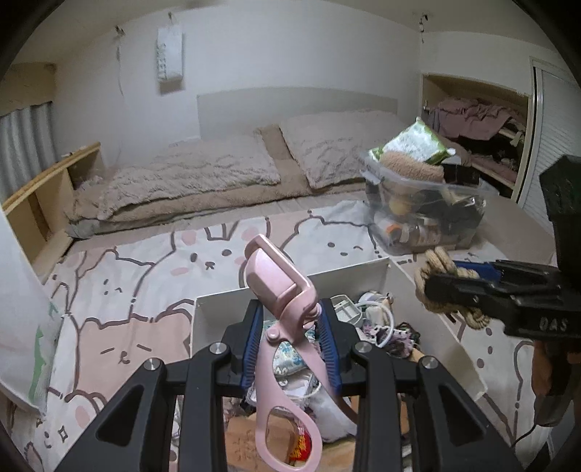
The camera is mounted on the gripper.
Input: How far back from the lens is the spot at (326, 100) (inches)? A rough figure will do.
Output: The spot at (326, 100) appears at a camera distance of 39 inches.
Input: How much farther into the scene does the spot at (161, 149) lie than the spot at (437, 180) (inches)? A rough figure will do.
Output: With the spot at (437, 180) set to zero depth, the spot at (161, 149) sits at 21 inches.
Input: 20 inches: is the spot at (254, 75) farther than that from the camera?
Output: Yes.
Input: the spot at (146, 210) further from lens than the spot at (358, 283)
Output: Yes.
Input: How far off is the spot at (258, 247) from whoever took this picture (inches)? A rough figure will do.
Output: The spot at (258, 247) lies at roughly 5 inches from the camera.
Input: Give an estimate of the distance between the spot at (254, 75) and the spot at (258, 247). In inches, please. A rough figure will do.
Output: The spot at (254, 75) and the spot at (258, 247) are 43 inches apart.
